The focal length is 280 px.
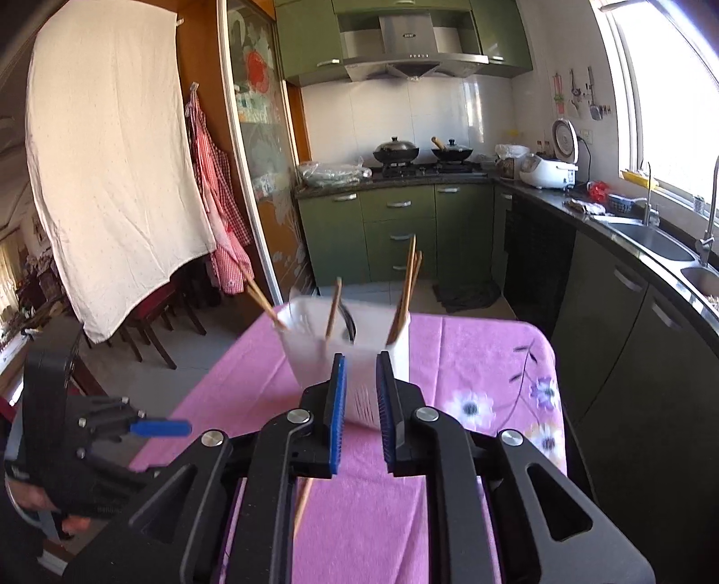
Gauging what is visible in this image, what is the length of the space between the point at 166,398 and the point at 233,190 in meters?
1.277

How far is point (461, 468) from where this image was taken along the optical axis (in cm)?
5.3

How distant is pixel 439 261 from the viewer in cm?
185.0

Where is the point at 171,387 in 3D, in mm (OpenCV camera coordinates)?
(-1166, 575, 1395)

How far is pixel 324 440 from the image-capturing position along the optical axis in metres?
0.072

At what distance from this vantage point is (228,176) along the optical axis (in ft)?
3.686

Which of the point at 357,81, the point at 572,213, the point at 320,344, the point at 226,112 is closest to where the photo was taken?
the point at 320,344

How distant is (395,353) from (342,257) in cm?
170.4

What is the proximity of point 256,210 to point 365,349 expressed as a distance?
3.793 feet

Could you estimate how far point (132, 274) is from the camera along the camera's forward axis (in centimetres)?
79.8

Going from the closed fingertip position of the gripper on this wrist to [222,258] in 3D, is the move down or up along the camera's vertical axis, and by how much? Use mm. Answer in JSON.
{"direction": "up", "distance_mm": 216}

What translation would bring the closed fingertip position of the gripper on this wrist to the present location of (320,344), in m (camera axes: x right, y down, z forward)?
(-0.037, 0.011, 0.140)

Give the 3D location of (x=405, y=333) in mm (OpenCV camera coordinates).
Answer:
(46, 35, 259)

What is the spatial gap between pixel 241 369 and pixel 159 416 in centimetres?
131.0

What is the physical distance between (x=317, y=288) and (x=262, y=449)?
6.928ft

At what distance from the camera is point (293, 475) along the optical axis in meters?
0.060

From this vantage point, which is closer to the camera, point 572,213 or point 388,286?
point 572,213

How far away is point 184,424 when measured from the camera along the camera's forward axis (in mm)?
198

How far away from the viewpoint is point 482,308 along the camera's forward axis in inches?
65.91

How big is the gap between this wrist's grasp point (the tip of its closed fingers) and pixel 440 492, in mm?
84

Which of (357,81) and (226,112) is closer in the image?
(226,112)

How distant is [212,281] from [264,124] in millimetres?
927

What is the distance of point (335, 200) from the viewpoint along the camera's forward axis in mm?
1689

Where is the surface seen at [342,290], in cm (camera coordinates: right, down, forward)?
(-10.5, -4.1, 206.1)

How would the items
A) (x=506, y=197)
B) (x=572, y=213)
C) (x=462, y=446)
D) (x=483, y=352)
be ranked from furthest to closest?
1. (x=506, y=197)
2. (x=572, y=213)
3. (x=483, y=352)
4. (x=462, y=446)

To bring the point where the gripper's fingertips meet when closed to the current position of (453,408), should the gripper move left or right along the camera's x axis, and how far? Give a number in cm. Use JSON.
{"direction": "right", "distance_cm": 13.1}

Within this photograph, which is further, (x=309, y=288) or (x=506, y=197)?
(x=309, y=288)
